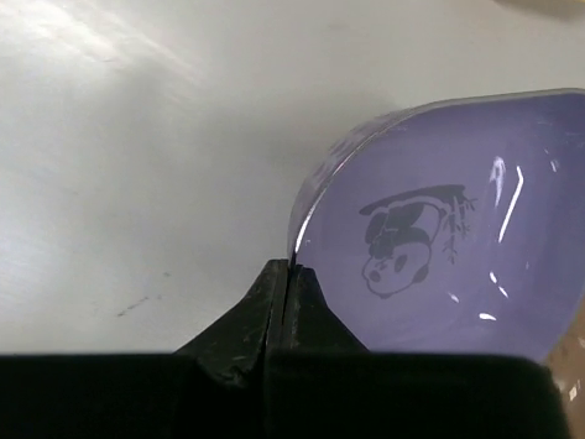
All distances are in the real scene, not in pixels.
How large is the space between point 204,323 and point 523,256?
197 millimetres

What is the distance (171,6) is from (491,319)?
0.229m

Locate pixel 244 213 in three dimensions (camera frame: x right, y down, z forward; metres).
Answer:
(-0.030, -0.004, 0.305)

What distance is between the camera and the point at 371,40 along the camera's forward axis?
30.2 cm

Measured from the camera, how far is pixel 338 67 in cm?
30.0

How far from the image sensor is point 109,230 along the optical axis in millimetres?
284

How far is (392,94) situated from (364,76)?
24 mm

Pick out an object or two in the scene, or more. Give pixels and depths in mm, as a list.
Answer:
- lilac rounded-square plate [471,228]: 202 mm

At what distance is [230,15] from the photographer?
0.899 feet

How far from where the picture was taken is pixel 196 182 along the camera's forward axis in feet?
0.956

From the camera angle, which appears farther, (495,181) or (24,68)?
(24,68)

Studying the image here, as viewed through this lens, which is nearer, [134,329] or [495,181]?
[495,181]

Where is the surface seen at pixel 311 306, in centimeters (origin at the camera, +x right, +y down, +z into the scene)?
(0.4, 1.9, 10.5)

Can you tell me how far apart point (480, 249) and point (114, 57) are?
210 mm

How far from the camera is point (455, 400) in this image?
0.105 feet

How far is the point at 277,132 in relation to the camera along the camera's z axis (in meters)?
0.299

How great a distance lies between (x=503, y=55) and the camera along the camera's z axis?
33.3 cm

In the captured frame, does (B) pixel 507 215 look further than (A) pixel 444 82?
No
